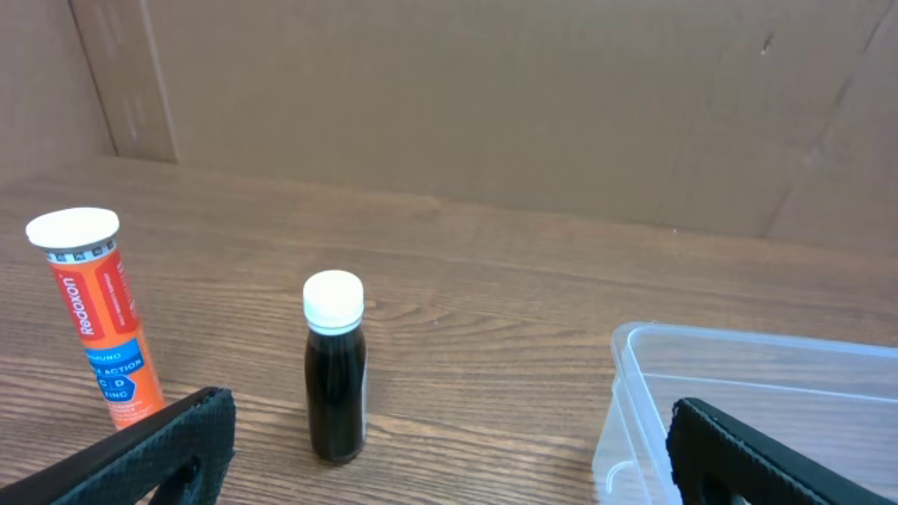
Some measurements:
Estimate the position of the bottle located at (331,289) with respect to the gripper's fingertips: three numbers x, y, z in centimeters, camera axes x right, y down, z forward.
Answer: (-5.9, -1.6, 13.4)
